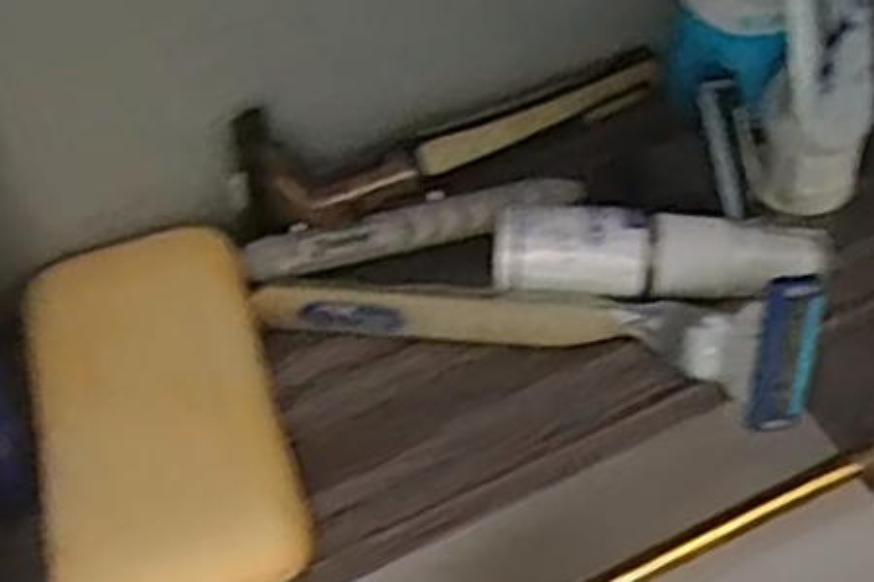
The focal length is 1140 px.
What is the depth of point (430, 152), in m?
0.281
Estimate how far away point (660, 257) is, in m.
0.263
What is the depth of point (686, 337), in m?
0.258
